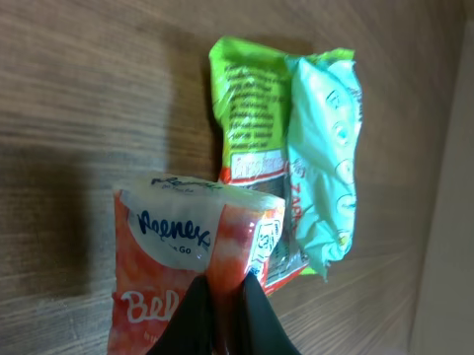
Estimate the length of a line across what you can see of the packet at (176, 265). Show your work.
True span ≈ 4.8 cm
Edge pixels: (117, 263), (266, 269)
Span in the image = √((266 - 117)² + (269 - 263)²) = 149 px
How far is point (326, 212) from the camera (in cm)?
17.4
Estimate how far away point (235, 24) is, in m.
0.177
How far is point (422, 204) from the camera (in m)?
0.612
